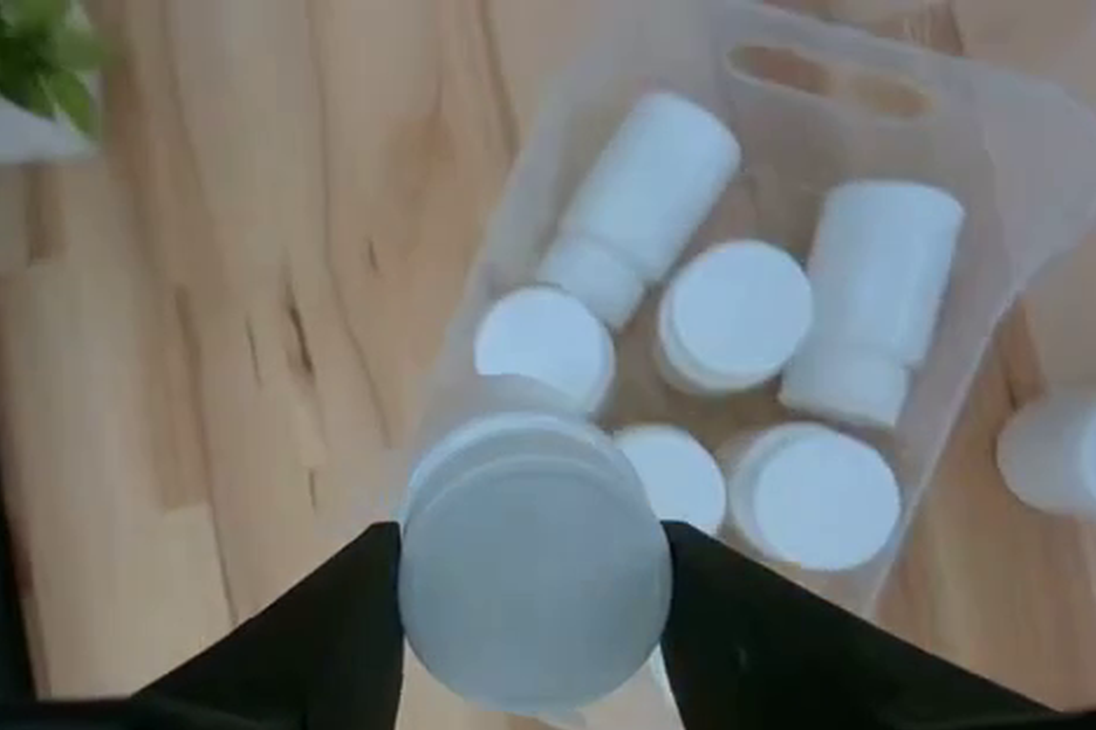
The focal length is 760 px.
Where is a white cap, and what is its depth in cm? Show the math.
Location: (544, 342)
Opposite edges: (484, 318), (615, 369)
Size in the image = sqrt((615 - 484)^2 + (369 - 318)^2) = 141 px
Actual size: about 3.9 cm
Distance from the camera = focal length * actual size / size in the image = 760 * 3.9 / 141 = 21.0 cm
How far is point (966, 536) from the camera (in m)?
0.26
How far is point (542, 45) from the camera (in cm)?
28.7
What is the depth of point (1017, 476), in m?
0.24
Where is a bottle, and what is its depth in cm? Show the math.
Location: (654, 186)
Opposite edges: (590, 173), (687, 238)
Size in the image = sqrt((687 - 590)^2 + (238 - 173)^2) = 117 px
Actual size: about 3.8 cm
Distance from the camera = focal length * actual size / size in the image = 760 * 3.8 / 117 = 24.7 cm
